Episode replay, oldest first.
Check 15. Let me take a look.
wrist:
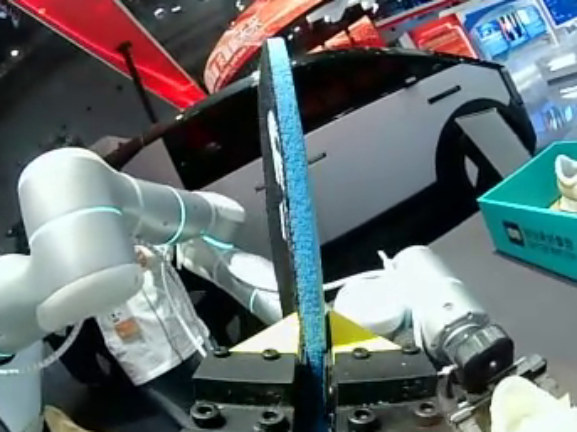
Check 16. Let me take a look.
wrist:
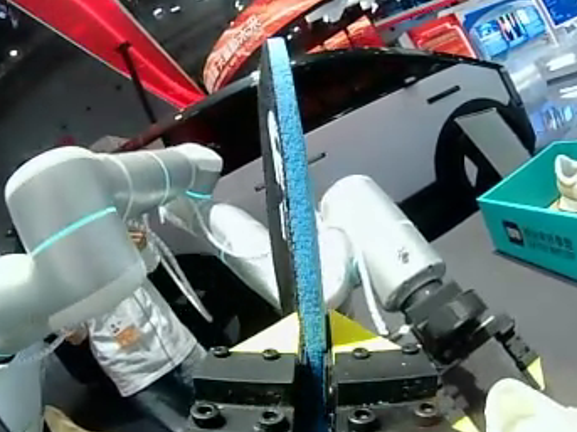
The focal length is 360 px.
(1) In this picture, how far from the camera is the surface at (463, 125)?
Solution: 3.0 ft.
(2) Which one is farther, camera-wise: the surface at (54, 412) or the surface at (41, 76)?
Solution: The surface at (41, 76).
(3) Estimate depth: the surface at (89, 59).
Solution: 18.2 ft.
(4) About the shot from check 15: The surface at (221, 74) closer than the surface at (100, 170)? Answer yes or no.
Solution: No.
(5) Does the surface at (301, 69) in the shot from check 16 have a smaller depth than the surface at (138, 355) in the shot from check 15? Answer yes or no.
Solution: No.
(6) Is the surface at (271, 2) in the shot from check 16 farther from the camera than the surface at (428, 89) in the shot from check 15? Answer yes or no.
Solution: Yes.
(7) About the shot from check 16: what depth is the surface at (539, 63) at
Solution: 16.4 ft.
